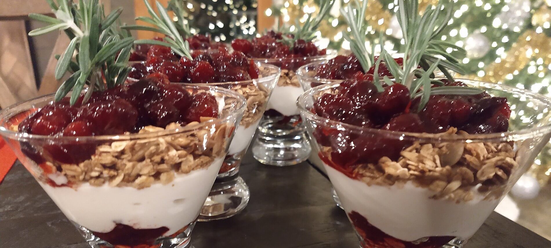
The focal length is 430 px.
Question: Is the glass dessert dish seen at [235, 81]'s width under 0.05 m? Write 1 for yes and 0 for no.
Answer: 0

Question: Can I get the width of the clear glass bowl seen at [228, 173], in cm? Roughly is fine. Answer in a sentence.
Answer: The real-world width of the clear glass bowl seen at [228, 173] is close to 10 cm.

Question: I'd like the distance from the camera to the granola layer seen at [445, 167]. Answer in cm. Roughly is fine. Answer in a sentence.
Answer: Relative to the camera, the granola layer seen at [445, 167] sits at a depth of 17 cm.

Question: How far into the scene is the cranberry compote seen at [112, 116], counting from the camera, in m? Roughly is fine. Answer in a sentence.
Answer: From where the picture was taken, the cranberry compote seen at [112, 116] is about 0.18 m away.

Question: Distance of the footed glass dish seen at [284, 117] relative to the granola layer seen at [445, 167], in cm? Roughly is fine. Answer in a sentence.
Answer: The estimated distance from the footed glass dish seen at [284, 117] to the granola layer seen at [445, 167] is 20 cm.

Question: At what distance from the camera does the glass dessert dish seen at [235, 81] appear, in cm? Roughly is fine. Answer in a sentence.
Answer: The glass dessert dish seen at [235, 81] lies at roughly 26 cm from the camera.

